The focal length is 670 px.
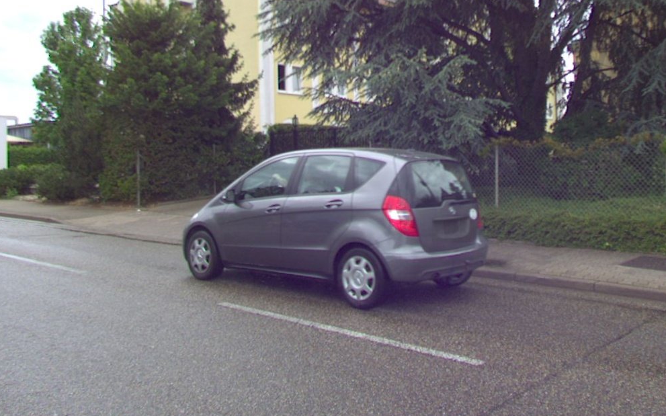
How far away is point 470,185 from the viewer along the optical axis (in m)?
5.98

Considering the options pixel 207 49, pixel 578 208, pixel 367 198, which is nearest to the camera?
pixel 367 198

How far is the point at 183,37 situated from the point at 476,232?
52.2 feet

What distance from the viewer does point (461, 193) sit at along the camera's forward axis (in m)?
5.93

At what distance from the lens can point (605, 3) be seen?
11.7 meters

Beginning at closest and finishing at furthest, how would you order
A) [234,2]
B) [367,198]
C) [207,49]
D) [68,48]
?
[367,198] < [207,49] < [234,2] < [68,48]

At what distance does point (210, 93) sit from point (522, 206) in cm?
1620

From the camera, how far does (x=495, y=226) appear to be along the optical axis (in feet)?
19.7

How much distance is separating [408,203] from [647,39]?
1098 cm

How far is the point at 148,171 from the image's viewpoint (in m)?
18.8

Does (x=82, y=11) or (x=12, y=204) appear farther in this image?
(x=82, y=11)

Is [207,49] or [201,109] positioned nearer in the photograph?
[201,109]

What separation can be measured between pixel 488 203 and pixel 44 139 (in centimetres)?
4552

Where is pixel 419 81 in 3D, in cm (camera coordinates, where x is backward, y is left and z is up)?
(-1236, -164, 231)

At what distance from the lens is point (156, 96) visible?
62.0ft

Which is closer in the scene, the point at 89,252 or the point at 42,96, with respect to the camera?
the point at 89,252

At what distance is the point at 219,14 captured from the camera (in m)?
22.0

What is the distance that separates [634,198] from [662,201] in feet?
1.62

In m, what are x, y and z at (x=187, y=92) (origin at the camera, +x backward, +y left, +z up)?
(-18.98, 4.11, 3.19)

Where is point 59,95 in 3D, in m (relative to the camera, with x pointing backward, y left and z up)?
(-48.03, 19.39, 7.79)

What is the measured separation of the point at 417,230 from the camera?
607cm

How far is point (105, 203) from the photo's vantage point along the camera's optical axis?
65.6 ft

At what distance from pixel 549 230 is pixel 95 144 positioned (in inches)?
622
